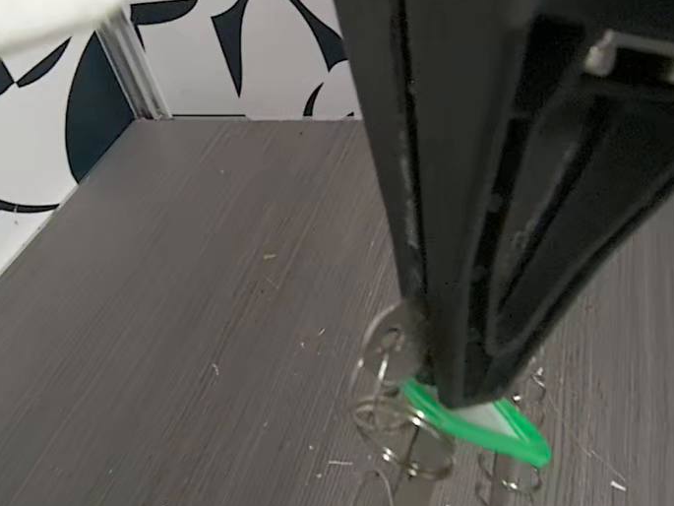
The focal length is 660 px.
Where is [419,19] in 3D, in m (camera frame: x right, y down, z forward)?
(0.011, -0.030, 0.088)

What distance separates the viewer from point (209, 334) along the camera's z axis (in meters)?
0.569

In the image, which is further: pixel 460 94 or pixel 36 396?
pixel 36 396

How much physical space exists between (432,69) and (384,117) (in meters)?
0.018

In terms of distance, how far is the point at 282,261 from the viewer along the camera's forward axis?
0.614 meters

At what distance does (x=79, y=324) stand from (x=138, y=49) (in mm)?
415

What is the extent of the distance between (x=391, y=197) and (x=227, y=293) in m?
0.501

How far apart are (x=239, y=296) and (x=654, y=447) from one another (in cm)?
33.9

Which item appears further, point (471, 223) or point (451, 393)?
point (451, 393)

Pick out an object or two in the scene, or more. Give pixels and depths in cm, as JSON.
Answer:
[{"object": "dark wood-grain tabletop", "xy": [66, 453], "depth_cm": 51.7}, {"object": "green plastic tag", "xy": [502, 433], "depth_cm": 14.1}]

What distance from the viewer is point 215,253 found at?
64.4 centimetres

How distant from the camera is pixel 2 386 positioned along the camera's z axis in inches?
23.15

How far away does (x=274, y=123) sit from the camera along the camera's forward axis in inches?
30.98

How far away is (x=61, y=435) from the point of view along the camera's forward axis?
531mm

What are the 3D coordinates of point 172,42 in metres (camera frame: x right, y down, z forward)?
(-0.219, -0.266, 0.858)

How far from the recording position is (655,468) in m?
0.409

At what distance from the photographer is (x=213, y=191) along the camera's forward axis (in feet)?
2.368

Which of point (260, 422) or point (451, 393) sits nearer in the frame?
point (451, 393)
